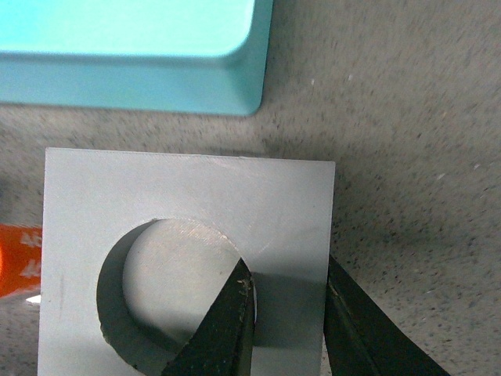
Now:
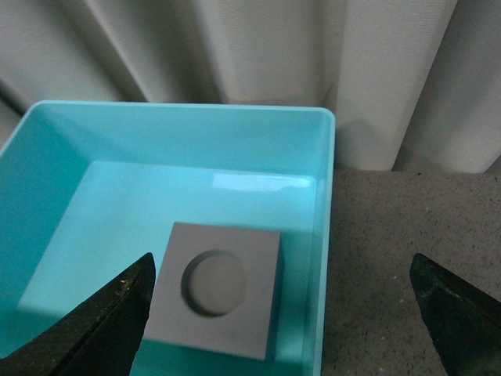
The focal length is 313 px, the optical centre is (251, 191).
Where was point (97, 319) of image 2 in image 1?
on the gripper
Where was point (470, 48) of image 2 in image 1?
out of view
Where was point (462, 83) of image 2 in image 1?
out of view
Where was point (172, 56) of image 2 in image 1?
out of view
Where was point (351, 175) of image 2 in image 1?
out of view
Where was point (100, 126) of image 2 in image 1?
out of view
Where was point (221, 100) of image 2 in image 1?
out of view
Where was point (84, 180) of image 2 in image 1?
out of view
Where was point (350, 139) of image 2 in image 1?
out of view
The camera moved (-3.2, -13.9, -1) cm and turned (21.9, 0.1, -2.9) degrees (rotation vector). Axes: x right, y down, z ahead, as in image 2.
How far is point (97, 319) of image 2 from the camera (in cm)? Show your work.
Same point in image 1: it moves with the camera, so can't triangulate
Depth by eye ≈ 6.9 cm
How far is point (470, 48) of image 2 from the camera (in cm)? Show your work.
Same point in image 1: out of view, so can't triangulate
Depth by eye ≈ 24.5 cm
